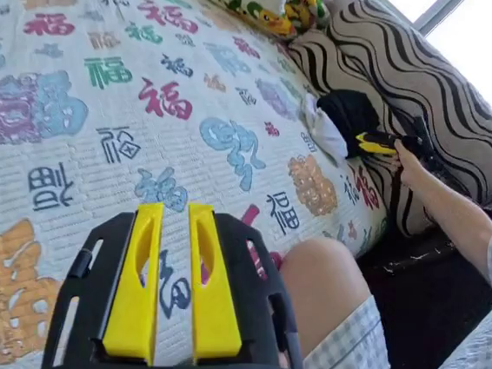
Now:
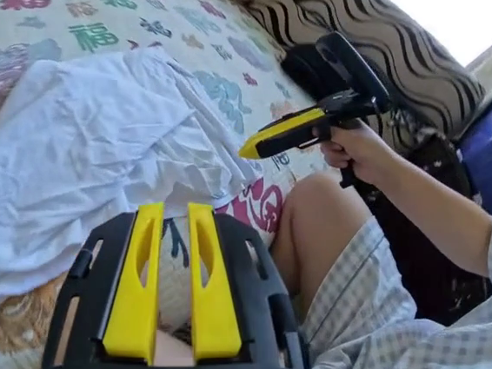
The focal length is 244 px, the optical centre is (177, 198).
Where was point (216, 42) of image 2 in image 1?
[242, 85]
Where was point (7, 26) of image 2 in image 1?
[25, 52]
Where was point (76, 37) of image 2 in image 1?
[89, 71]
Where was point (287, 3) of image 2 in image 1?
[326, 46]
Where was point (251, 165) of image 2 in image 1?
hidden
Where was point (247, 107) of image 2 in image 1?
[261, 161]
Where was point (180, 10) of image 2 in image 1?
[209, 47]
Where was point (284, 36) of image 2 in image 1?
[321, 80]
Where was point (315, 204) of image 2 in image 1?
[312, 283]
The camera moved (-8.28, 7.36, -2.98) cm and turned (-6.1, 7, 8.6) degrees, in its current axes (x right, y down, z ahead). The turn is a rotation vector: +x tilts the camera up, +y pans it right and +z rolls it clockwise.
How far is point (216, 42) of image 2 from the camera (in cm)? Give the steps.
In image 1: (242, 85)
Lens distortion: too large to triangulate
Estimated depth: about 81.9 cm
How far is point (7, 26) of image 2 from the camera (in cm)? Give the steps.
In image 1: (25, 52)
Lens distortion: too large to triangulate
Estimated depth: about 44.7 cm
